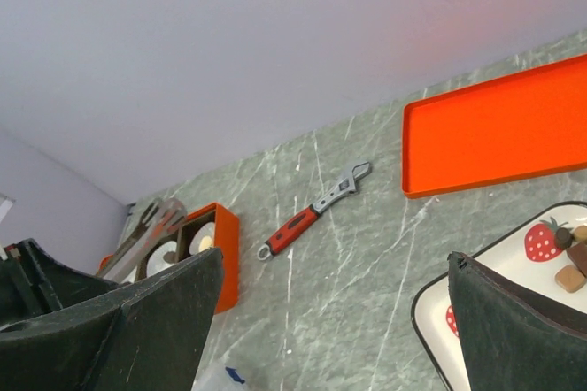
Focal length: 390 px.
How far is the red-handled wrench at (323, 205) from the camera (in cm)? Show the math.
Real size ~ 25.2 cm
Opposite edges: (263, 260), (369, 163)
Size in the image = sqrt((369 - 263)**2 + (260 - 163)**2) = 144 px
Depth = focal length * real size / size in the image = 390 * 25.2 / 144 = 68.2 cm
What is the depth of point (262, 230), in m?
0.719
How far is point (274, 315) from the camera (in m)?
0.607
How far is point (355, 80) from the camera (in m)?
0.713
